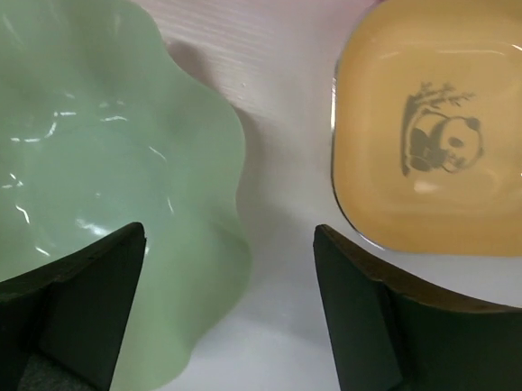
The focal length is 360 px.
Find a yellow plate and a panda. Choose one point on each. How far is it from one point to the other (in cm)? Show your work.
Yellow plate: at (426, 171), depth ≈ 21.9 cm
Panda: at (443, 141), depth ≈ 21.6 cm
Offset across the image ≈ 2.0 cm
Depth offset = 21.9 - 21.6 = 0.3 cm
Total distance = √(offset across the image² + depth offset²) = √(2.0² + 0.3²) = 2.0 cm
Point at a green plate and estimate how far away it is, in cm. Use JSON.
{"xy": [80, 134], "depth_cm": 23.7}
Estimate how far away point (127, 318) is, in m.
0.127
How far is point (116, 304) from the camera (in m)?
0.116
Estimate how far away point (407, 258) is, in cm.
22.7
